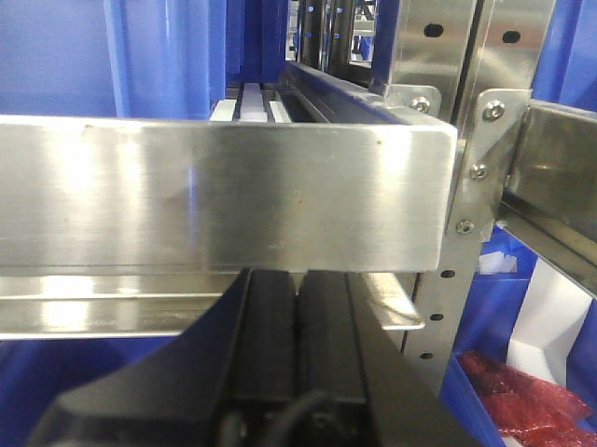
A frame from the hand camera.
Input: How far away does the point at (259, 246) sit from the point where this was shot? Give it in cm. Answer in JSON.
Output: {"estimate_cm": 21.2}
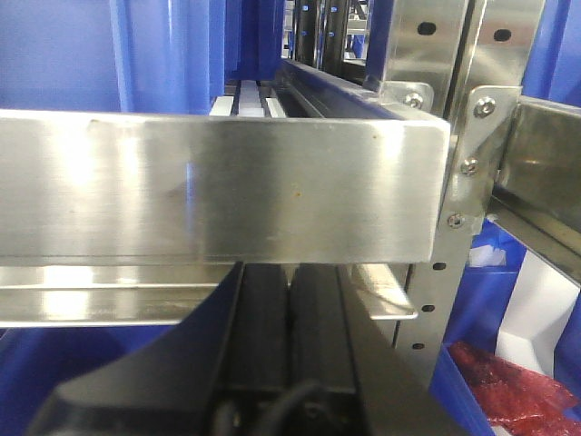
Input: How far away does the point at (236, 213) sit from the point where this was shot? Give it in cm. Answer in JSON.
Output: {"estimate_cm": 20.7}
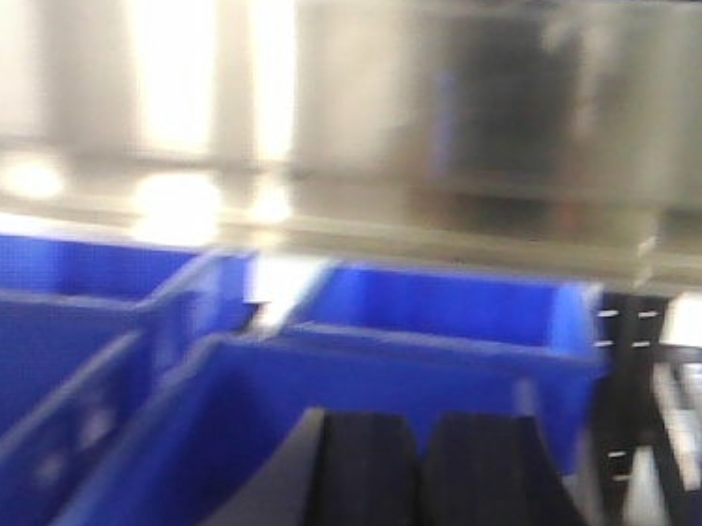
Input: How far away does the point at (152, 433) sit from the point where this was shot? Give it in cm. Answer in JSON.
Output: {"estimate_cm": 78.7}
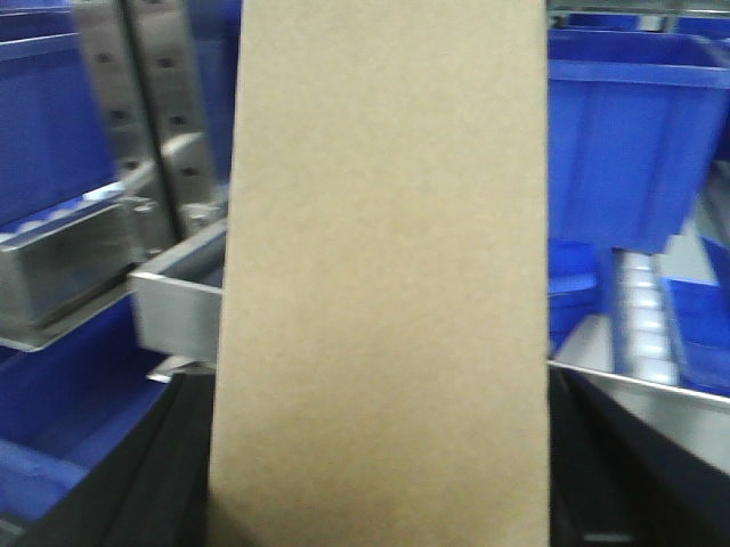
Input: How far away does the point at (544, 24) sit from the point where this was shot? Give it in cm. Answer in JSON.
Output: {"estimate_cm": 8.8}
